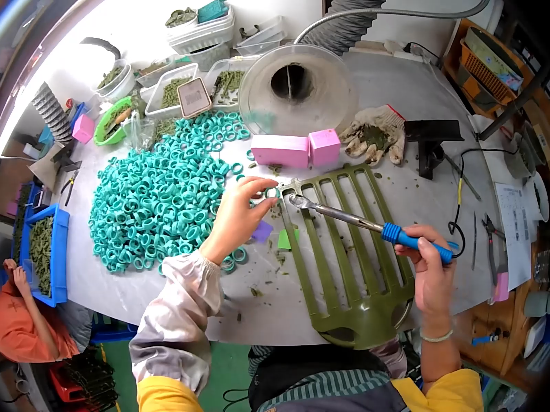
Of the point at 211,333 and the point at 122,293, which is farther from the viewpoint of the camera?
the point at 122,293

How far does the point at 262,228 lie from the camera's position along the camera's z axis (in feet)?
1.35

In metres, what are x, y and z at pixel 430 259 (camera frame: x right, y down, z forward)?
(0.193, 0.063, 0.202)

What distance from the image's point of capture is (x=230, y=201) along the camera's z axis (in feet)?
1.02

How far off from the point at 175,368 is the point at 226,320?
0.537 ft

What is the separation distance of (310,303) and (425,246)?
204 mm

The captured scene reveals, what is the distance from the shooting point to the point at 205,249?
290 mm

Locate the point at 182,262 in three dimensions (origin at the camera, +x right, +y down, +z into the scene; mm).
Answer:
(-132, 81, 275)

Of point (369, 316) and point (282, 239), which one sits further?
point (282, 239)

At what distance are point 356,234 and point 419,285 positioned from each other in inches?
5.98

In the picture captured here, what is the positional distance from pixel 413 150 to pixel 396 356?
0.50m

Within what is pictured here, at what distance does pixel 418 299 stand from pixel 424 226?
0.356 ft

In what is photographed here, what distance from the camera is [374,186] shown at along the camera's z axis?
390mm

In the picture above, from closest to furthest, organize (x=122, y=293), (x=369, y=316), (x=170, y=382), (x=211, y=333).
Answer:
(x=170, y=382) < (x=369, y=316) < (x=211, y=333) < (x=122, y=293)

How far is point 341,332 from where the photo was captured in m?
0.30

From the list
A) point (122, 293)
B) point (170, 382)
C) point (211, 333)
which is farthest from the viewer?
point (122, 293)

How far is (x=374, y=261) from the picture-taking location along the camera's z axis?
351mm

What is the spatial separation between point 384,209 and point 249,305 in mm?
318

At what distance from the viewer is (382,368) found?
34.2 centimetres

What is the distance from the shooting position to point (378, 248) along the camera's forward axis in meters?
0.34

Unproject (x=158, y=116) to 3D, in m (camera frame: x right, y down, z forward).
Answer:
(-0.349, -0.277, 0.529)

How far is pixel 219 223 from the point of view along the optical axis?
1.003 ft
